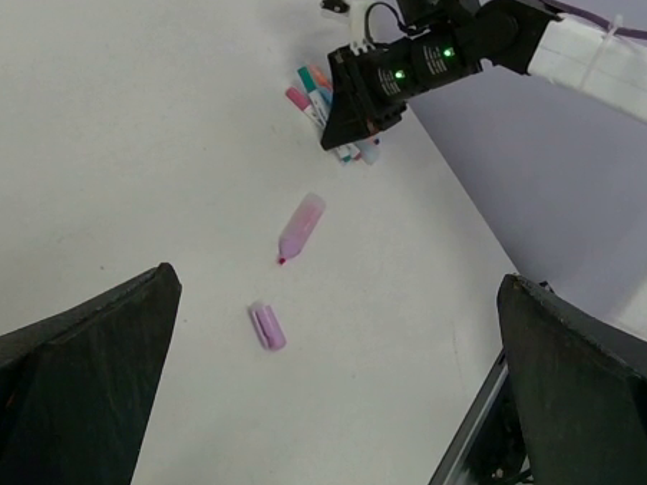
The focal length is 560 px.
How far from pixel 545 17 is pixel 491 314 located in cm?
42.3

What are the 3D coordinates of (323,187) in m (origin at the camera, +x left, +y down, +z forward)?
(-0.001, -0.064, 0.652)

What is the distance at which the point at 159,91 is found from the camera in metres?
0.55

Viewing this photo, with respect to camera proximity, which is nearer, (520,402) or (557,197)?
(520,402)

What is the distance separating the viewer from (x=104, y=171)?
19.06 inches

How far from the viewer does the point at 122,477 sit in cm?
12.2

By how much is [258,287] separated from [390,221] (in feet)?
0.76

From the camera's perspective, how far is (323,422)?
0.53m

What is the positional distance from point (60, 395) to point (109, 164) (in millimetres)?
429

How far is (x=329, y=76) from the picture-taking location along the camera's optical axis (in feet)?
2.43

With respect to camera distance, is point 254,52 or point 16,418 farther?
point 254,52

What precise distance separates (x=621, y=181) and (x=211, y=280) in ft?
1.95

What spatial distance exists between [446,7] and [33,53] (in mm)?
370

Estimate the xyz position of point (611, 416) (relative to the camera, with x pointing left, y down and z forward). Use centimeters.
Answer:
(-4.3, 2.6, 8.2)

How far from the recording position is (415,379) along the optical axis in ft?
2.05

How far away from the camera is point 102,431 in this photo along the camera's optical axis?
0.367 ft

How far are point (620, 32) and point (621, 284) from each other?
47.8 centimetres

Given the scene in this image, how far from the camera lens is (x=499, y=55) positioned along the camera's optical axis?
0.50 metres

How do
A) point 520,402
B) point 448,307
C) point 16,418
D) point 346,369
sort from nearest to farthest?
point 16,418 < point 520,402 < point 346,369 < point 448,307

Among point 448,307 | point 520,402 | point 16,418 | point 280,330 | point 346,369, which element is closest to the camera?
point 16,418

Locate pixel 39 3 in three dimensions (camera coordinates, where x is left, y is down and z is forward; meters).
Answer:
(0.254, -0.214, 0.506)

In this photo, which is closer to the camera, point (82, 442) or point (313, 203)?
point (82, 442)

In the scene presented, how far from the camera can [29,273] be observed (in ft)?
1.37
